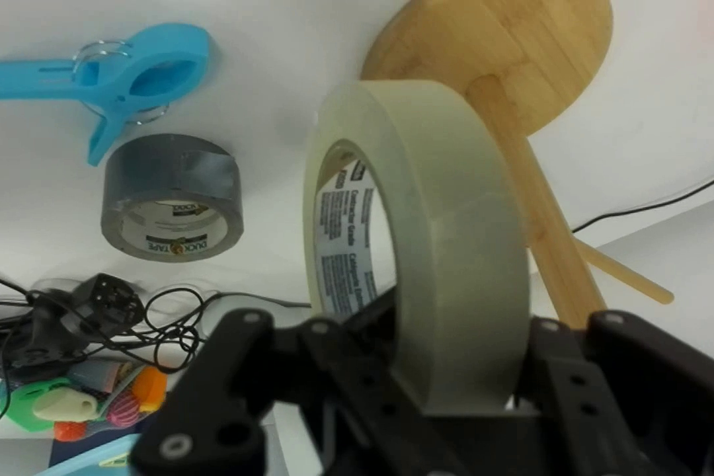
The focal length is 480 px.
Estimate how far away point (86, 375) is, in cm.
72.4
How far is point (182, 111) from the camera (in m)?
0.33
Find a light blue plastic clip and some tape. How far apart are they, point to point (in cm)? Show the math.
Light blue plastic clip: pixel (141, 75), depth ≈ 28.8 cm
Tape: pixel (194, 180), depth ≈ 33.5 cm
Gap across the image ≈ 6.0 cm
Depth gap = 33.5 - 28.8 = 4.7 cm
Total distance = √(gap across the image² + depth gap²) = √(6.0² + 4.7²) = 7.6 cm
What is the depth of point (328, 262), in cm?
22.7
